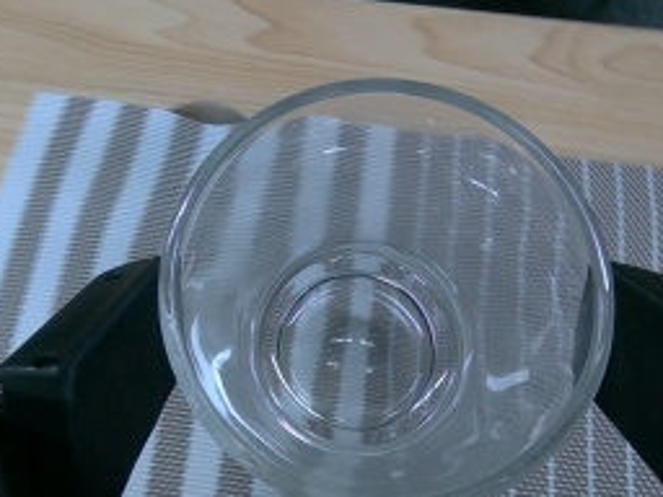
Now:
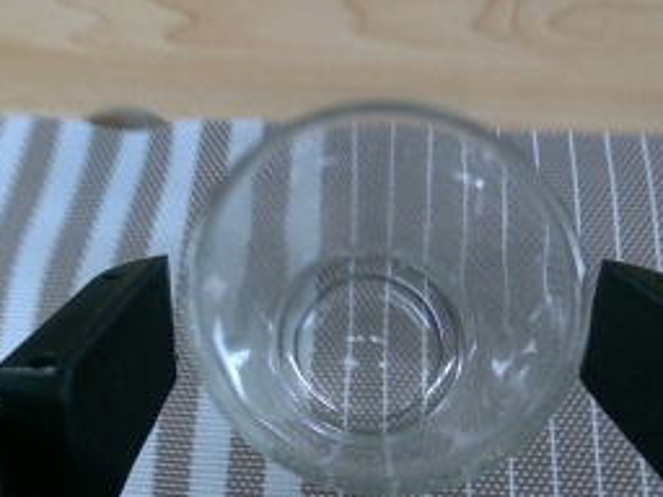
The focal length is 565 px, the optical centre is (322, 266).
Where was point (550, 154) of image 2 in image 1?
[597, 180]
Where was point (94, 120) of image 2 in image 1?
[179, 110]
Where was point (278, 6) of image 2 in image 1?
[356, 23]
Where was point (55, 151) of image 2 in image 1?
[143, 136]
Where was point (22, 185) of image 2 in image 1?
[110, 164]
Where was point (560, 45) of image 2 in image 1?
[612, 83]
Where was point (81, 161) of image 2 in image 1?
[167, 148]
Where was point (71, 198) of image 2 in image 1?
[156, 181]
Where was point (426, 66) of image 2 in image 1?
[489, 90]
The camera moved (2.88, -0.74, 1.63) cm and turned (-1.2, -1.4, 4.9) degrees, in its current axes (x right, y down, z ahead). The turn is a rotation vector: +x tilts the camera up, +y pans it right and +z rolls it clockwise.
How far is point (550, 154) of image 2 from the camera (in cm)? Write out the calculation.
Match in image 1: (597, 180)
Lens distortion: small
Without the rotation = (597, 180) rotated by (1.2, 1.4, -4.9) degrees = (606, 143)
Parallax in x = 606 - 550 = 56 px
Pixels from centre = 606 - 322 = 284 px
Depth = (focal length · move right - pixels from centre · move ahead) / parallax = (565 · 2.88 - 284 · 1.63) / 56 = (1627.2 - 462.92) / 56 = 1164.28 / 56 = 20.8 cm
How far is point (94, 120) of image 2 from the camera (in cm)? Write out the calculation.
Match in image 1: (179, 110)
Lens distortion: small
Without the rotation = (179, 110) rotated by (1.2, 1.4, -4.9) degrees = (180, 110)
Parallax in x = 180 - 94 = 86 px
Pixels from centre = 180 - 322 = -142 px
Depth = (focal length · move right - pixels from centre · move ahead) / parallax = (565 · 2.88 - (-142) · 1.63) / 86 = (1627.2 - (-231.46)) / 86 = 1858.66 / 86 = 21.6 cm
